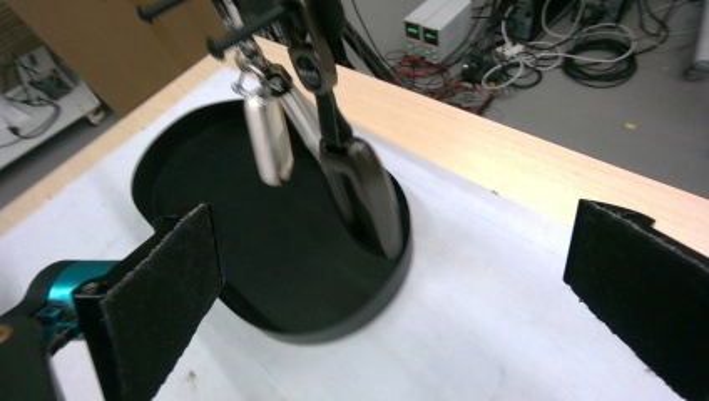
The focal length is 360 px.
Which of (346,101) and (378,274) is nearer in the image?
(378,274)

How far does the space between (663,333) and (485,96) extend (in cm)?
129.1

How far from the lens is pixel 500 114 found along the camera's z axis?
1.185 metres

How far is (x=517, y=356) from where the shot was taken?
0.709 feet

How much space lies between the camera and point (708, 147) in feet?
3.120

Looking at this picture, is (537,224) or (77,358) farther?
(77,358)

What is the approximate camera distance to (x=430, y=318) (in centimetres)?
24.0

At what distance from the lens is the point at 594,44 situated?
4.042ft

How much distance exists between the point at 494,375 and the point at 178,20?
1747 millimetres

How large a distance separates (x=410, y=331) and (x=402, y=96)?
0.259m

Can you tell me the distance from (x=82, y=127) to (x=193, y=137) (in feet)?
5.500

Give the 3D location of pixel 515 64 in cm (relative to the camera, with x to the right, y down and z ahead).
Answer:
(56.8, -47.7, 127.0)

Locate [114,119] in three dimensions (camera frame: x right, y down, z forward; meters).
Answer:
(-1.072, -0.360, 1.615)

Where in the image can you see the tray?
(335, 321)

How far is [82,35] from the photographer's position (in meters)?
1.348

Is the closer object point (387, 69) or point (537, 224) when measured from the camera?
point (537, 224)

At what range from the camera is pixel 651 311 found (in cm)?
7.0

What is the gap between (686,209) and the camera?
26.2cm
